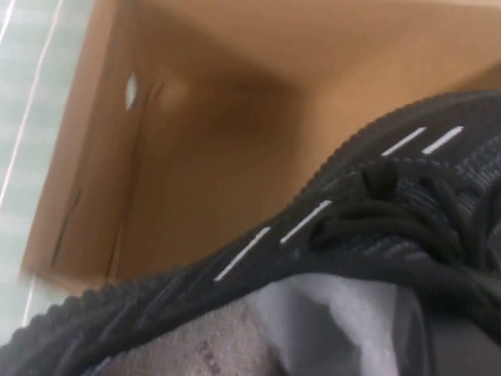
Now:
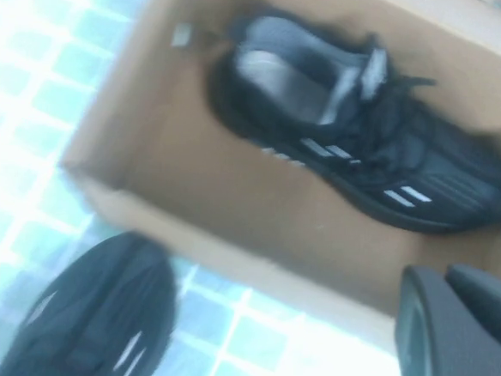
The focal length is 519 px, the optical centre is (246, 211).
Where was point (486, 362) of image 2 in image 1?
on the gripper
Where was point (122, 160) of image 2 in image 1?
[100, 244]
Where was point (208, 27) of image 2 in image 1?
[148, 83]
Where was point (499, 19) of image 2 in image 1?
out of view
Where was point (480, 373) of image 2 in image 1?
on the gripper
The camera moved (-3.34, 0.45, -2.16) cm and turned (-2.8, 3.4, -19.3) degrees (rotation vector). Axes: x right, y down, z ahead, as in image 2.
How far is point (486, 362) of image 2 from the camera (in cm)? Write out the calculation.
Same point in image 1: it moves with the camera, so can't triangulate
Estimated depth ≈ 7.2 cm
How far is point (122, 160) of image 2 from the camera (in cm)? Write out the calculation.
Same point in image 1: (100, 244)
Lens distortion: small
Without the rotation = (100, 244) rotated by (2.8, -3.4, 19.3) degrees = (68, 163)
Disparity in x = 68 − 122 = -54 px
Pixels from centre = 68 − 246 = -178 px
Depth = (focal length × move right − pixels from centre × move ahead) / disparity = (519 × (-3.34) − (-178) × (-2.16)) / (-54) = (-1733.46 − 384.48) / (-54) = -2117.94 / (-54) = 39.2 cm
